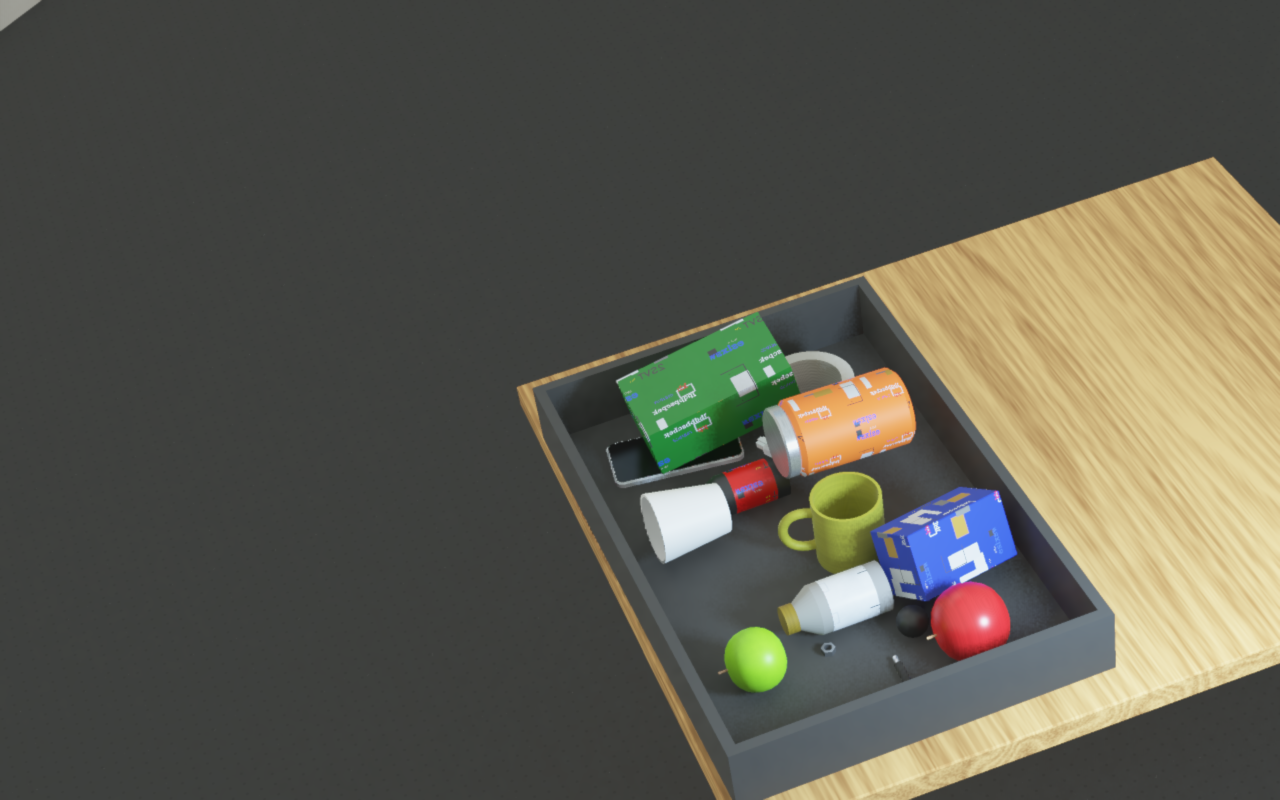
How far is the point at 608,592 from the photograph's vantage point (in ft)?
12.178

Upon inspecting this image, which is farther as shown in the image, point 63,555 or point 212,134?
point 212,134

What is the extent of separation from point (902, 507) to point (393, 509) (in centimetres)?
138.9

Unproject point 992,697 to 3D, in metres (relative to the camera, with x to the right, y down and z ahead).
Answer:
(0.339, 0.286, 2.448)

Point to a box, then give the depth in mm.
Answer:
[944,543], 2530 mm

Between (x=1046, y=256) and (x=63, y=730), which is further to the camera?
(x=63, y=730)

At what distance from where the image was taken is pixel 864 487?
2632 mm

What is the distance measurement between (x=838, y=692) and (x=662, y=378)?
1.423 feet

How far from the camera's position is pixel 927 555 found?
2.520 metres

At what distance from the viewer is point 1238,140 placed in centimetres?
432.6

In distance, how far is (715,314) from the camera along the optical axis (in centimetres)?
416.7

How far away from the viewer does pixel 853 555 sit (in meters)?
2.606

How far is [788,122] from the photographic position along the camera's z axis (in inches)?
179.24

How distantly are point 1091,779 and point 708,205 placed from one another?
4.716 ft

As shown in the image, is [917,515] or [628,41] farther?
[628,41]

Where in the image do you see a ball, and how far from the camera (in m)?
(912, 621), 2.527 m

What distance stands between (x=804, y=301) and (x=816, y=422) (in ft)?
0.882

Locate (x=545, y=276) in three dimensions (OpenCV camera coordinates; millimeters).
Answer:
(-160, -209, 4309)

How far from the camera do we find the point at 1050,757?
3.361 metres
